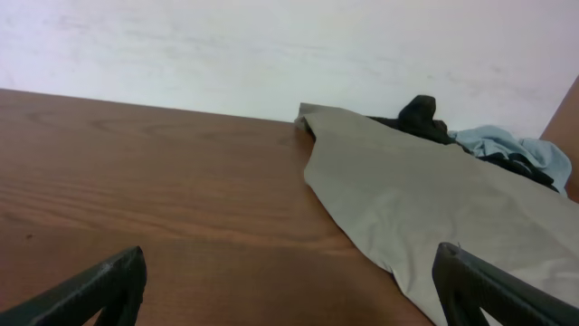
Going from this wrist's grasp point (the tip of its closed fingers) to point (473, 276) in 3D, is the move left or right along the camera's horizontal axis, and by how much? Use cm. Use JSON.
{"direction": "right", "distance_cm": 4.8}

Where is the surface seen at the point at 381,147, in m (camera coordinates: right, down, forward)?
(0.154, -0.024, 0.477)

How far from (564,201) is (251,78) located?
0.517 m

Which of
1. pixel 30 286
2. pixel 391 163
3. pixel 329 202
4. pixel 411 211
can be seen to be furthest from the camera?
pixel 391 163

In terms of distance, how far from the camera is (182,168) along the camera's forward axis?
42.4 centimetres

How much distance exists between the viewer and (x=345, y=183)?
0.394m

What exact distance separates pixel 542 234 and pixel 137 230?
43.5 centimetres

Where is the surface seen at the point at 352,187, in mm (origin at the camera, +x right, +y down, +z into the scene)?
(86, 35, 387)

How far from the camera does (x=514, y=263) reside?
0.276 meters

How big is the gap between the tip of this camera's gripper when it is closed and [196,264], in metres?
0.222

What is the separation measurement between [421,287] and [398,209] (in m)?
0.097

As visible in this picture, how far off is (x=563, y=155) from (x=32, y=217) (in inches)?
32.42

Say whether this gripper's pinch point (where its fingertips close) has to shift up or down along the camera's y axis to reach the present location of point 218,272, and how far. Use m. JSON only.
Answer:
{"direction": "down", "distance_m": 0.072}

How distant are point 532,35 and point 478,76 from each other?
102 millimetres

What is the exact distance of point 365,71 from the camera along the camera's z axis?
548 millimetres

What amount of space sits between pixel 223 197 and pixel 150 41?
1.150 feet

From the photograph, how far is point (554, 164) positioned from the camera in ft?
1.736

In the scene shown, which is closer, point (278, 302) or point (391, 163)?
point (278, 302)

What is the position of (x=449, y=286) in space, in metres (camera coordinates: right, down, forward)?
(0.047, 0.036, 0.084)

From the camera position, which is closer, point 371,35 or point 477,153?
point 371,35

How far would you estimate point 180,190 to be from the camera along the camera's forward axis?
38.1 cm

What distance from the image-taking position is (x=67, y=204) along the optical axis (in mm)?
336

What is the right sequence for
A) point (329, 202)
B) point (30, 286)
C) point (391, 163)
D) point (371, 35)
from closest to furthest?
1. point (30, 286)
2. point (329, 202)
3. point (391, 163)
4. point (371, 35)

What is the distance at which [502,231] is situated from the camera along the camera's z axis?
1.023ft

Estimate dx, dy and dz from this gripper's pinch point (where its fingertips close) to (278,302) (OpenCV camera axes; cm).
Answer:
(-0.8, 9.2, 16.9)

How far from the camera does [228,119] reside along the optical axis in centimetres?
58.5

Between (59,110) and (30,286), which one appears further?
(59,110)
